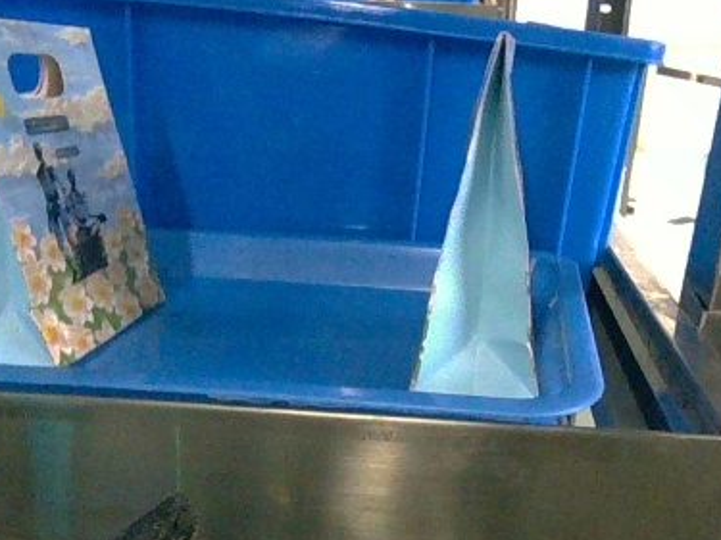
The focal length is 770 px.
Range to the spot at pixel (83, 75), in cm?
around 42.8 cm
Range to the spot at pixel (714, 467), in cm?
around 27.7 cm
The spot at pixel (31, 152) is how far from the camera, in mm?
around 378 mm
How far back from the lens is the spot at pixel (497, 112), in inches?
around 14.6 in
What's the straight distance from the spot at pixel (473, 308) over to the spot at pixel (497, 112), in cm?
around 9.4 cm
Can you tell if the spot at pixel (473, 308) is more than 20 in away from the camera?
no
